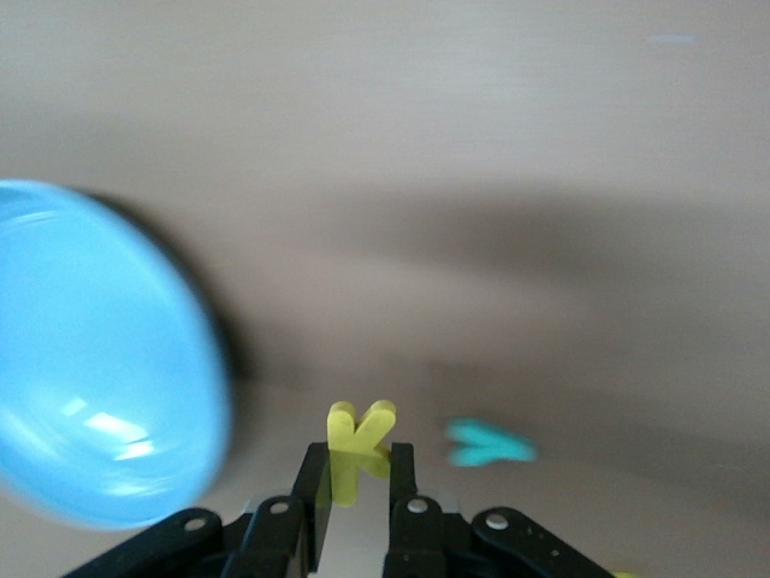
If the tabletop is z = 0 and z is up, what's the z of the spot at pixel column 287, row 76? Approximately 0 millimeters
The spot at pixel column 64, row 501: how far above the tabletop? Approximately 20 millimeters
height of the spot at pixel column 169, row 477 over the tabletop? Approximately 18 millimeters
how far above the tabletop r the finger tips Approximately 69 millimeters
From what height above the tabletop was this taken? Approximately 203 millimeters
